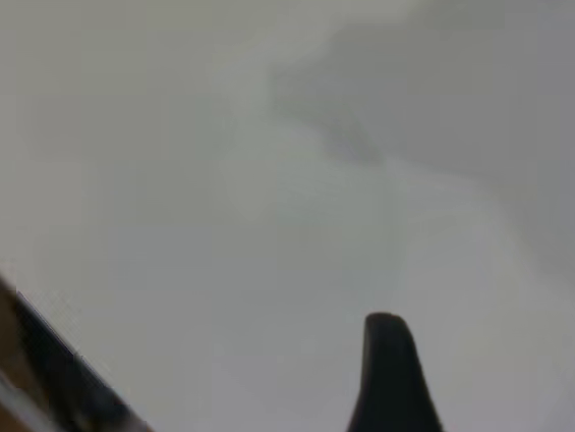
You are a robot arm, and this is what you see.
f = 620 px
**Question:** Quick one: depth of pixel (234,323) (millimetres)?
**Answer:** Close to 327 millimetres.

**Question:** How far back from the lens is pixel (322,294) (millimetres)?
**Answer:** 304 millimetres.

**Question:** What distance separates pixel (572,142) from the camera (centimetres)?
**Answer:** I'd estimate 24.0 centimetres.

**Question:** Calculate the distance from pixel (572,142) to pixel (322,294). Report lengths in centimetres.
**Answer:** roughly 13.0 centimetres

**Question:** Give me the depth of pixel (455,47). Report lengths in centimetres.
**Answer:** 23.7 centimetres.

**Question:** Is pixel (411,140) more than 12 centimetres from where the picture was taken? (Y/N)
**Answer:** Y

